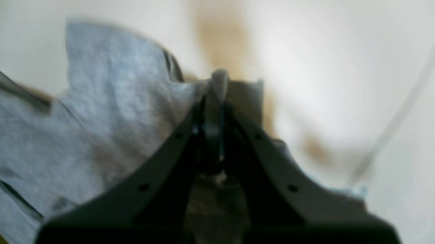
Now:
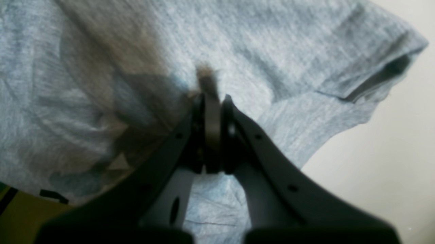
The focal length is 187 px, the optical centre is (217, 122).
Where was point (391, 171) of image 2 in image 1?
out of view
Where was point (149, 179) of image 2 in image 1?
on the gripper
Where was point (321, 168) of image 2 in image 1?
out of view
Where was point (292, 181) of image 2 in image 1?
on the gripper
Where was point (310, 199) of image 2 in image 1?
on the gripper
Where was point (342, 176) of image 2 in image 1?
out of view
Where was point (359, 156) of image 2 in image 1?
out of view
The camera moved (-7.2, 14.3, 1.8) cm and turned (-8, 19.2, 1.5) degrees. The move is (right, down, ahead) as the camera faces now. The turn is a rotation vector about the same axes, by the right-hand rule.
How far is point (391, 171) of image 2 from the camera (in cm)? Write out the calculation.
Same point in image 1: out of view, so can't triangulate
Depth ≈ 22.4 cm
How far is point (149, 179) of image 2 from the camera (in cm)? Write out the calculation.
Same point in image 1: it moves with the camera, so can't triangulate
Depth ≈ 6.2 cm
